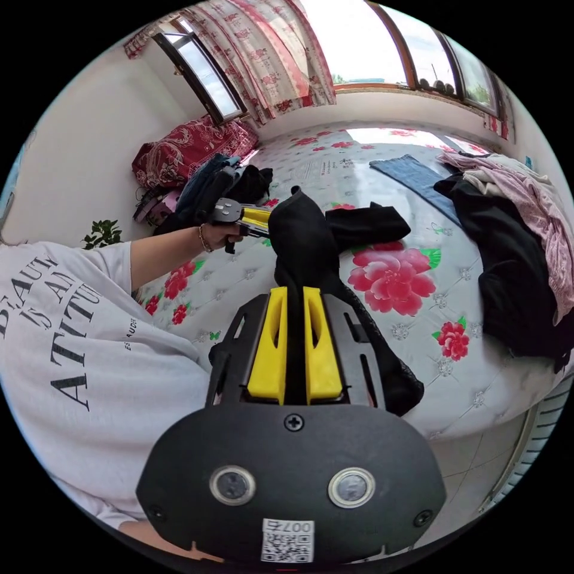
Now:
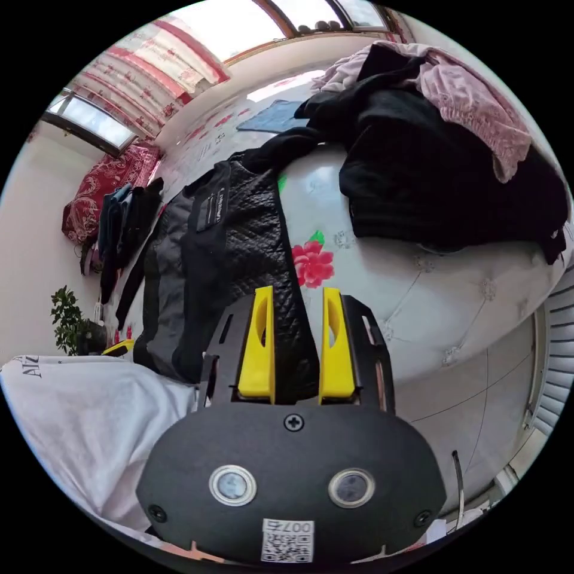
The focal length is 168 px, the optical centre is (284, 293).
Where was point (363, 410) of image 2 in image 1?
on the gripper
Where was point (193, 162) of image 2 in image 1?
[313, 172]
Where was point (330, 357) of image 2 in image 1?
moved
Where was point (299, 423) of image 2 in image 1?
on the gripper
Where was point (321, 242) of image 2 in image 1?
[463, 326]
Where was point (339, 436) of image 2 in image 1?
on the gripper
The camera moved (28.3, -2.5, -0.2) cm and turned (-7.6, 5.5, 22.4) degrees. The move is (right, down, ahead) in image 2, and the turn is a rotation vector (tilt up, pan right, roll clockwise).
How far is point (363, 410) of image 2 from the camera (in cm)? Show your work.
Same point in image 1: it moves with the camera, so can't triangulate
Depth by eye ≈ 4.5 cm
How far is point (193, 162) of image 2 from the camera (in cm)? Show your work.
Same point in image 1: (313, 172)
Lens distortion: too large to triangulate
Depth by eye ≈ 62.2 cm
